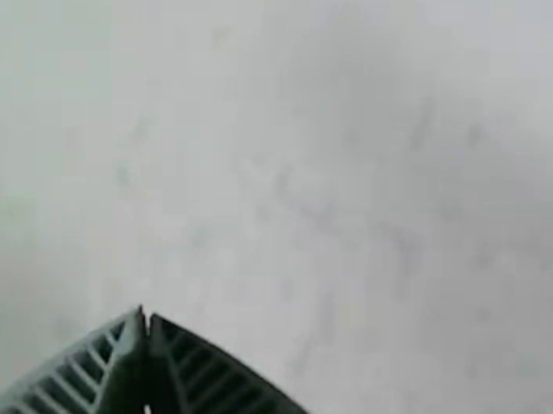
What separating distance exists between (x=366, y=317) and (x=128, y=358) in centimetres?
10.6

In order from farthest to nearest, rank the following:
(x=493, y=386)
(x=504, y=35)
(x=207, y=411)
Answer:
1. (x=504, y=35)
2. (x=493, y=386)
3. (x=207, y=411)

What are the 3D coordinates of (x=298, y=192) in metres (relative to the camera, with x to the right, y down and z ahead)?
(0.007, -0.004, 0.221)

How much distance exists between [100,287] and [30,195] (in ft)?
0.127

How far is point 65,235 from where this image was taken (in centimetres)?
21.3

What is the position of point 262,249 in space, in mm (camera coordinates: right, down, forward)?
(-4, 13, 214)

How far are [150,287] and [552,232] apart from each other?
116 mm

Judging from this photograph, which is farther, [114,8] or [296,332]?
[114,8]

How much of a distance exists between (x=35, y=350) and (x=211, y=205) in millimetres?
67

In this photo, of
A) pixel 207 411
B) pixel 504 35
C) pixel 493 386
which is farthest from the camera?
pixel 504 35

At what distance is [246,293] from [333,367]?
0.102 ft

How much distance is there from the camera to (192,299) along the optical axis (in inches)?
8.15

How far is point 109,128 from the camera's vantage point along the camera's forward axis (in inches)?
8.99

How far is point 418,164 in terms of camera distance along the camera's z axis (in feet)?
0.741

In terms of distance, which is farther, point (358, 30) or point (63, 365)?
point (358, 30)

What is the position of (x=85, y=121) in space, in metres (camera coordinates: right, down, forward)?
(-0.062, -0.028, 0.229)

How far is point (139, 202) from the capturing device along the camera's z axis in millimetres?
218

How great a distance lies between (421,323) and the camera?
20.7 cm

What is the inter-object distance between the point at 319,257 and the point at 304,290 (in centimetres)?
1.1

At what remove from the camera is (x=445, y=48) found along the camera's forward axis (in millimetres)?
242

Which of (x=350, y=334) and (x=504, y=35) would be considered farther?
(x=504, y=35)

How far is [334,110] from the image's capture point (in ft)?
0.762

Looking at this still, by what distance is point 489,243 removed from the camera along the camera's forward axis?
0.710 ft
